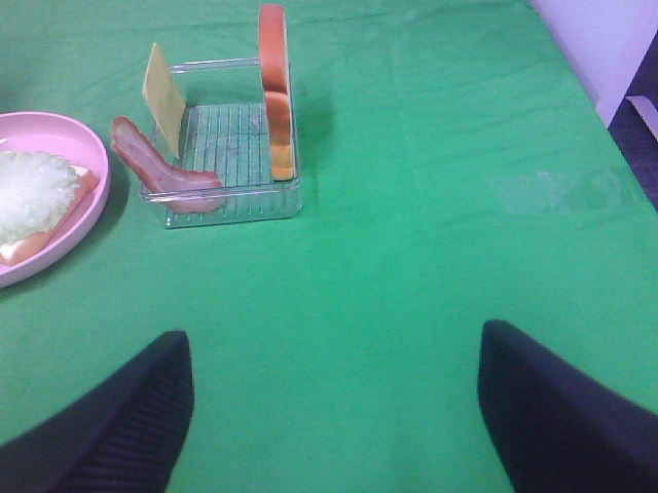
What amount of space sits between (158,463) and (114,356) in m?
0.312

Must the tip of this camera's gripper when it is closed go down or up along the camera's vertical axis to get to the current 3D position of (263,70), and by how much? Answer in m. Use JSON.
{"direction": "up", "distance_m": 0.155}

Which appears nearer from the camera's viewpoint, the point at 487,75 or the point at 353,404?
the point at 353,404

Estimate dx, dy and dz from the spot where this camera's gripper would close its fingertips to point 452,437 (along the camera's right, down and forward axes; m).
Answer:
(0.080, 0.105, 0.217)

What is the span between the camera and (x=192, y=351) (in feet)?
1.249

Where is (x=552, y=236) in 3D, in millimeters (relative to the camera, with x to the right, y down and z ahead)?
(189, 7, 439)

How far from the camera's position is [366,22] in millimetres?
667

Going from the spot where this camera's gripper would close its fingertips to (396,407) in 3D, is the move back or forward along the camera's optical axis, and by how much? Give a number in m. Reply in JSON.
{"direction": "forward", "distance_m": 0.230}

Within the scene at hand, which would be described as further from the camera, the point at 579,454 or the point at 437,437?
the point at 437,437

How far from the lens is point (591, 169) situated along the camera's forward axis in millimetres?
488

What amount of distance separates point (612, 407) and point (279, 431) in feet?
0.964

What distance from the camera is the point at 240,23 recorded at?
2.204 ft

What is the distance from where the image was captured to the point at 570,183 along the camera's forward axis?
478 millimetres

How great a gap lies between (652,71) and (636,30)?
4.011ft

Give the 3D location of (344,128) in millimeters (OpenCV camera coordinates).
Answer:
(16, -104, 536)

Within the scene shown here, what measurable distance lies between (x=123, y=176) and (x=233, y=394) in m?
0.254

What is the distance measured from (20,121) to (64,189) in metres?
0.125

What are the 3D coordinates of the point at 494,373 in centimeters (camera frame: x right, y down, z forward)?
(3.5, 3.1, 11.1)

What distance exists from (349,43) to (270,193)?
281 mm

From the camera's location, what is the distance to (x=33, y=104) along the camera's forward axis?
575mm

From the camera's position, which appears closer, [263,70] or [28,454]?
[28,454]

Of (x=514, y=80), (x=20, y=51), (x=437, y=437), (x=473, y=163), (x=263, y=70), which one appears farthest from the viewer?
(x=20, y=51)

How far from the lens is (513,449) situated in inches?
4.06

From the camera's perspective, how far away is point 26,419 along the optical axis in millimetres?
353

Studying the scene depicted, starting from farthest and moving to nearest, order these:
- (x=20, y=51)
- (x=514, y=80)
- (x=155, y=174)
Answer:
(x=20, y=51) → (x=514, y=80) → (x=155, y=174)

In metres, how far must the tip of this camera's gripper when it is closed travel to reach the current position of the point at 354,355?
0.262

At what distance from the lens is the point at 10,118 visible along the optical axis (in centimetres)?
51.4
